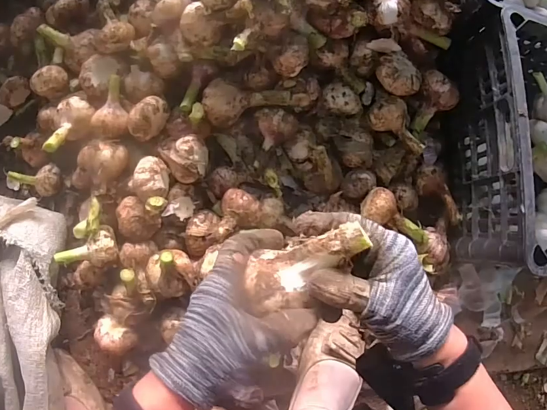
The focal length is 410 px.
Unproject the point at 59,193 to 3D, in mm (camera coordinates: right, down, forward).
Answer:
(-288, -28, 497)

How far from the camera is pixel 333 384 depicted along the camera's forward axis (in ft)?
1.47

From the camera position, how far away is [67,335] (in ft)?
1.61

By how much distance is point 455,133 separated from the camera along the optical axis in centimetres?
51.3

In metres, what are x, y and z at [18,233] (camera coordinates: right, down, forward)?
(-0.315, 0.018, 0.430)

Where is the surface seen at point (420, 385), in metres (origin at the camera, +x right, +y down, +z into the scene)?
(0.113, 0.131, 0.268)

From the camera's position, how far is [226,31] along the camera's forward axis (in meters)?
0.43

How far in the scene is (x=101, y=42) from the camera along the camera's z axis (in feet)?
1.41

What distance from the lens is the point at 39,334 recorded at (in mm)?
391

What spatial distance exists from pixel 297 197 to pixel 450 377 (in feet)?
1.03

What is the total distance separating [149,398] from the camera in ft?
0.75

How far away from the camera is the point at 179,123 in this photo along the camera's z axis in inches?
18.45

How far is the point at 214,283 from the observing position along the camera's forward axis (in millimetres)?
264
